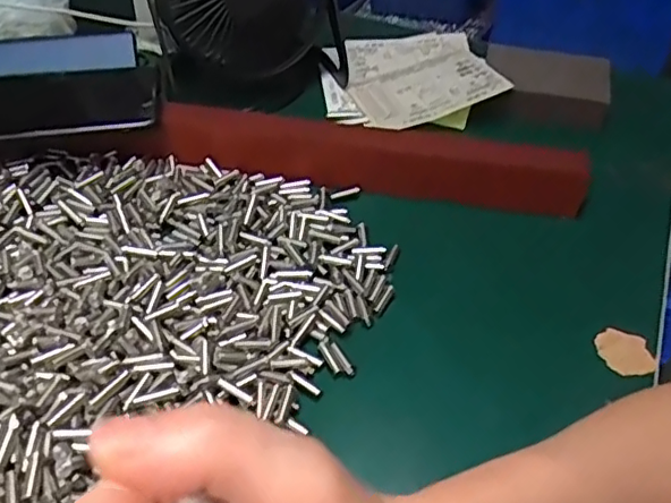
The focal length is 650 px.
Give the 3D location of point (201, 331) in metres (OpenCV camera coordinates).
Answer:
(-0.071, 0.042, 0.343)

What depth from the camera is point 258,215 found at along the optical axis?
0.404 m

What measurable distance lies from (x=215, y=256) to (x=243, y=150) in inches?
4.08

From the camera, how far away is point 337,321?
355 millimetres

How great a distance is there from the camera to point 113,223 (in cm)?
40.4

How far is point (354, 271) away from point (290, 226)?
0.054 meters

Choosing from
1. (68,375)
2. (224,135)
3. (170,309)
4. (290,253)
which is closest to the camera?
(68,375)

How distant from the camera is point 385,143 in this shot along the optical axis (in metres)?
0.422

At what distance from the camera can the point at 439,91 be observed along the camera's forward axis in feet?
1.657

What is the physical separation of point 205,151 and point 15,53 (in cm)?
17.5

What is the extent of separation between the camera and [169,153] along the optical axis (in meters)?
0.449

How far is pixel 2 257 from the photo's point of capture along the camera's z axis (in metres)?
0.384

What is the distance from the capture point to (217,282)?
1.226 feet

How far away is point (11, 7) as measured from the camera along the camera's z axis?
0.529m

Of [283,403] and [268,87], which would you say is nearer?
[283,403]

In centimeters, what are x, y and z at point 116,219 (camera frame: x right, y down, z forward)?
(-13.7, -2.0, 40.6)

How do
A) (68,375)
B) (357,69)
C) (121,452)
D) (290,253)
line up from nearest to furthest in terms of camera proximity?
1. (121,452)
2. (68,375)
3. (290,253)
4. (357,69)

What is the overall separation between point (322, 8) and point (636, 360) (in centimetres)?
33.7

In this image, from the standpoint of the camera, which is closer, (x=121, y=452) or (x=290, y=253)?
(x=121, y=452)

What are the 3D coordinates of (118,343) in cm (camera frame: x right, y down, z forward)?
(-11.0, 4.7, 32.9)

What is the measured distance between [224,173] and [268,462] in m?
0.322

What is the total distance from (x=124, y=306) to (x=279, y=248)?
0.096 meters
